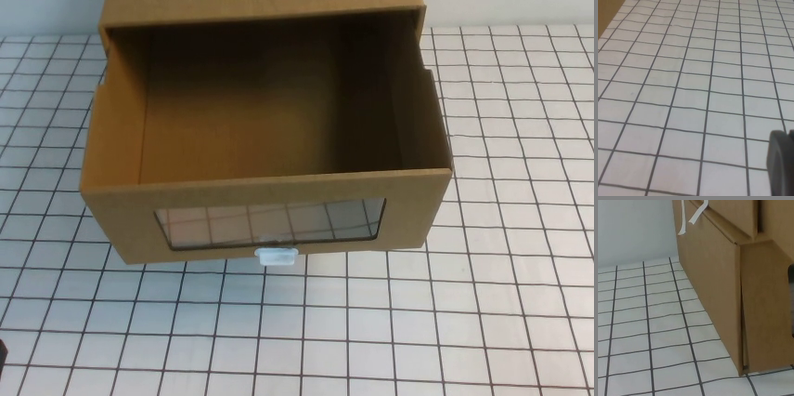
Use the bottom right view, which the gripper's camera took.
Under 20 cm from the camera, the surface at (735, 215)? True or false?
False.

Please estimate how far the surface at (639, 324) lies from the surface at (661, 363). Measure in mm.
Approximately 100 mm.

